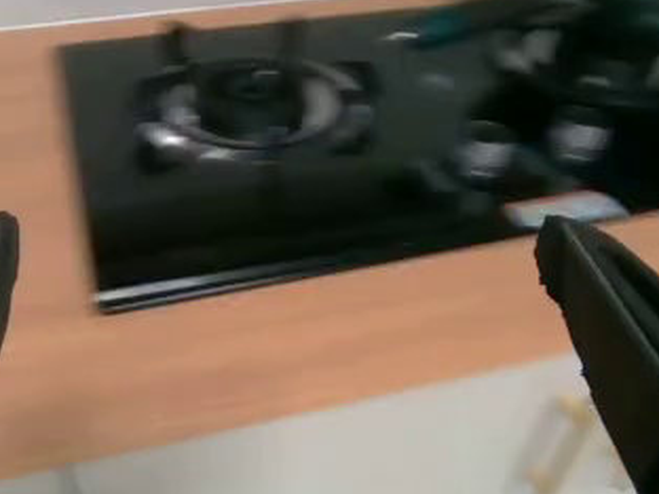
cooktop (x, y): (258, 220)
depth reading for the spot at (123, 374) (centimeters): 36
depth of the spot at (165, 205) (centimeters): 47
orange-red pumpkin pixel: No orange-red pumpkin in view
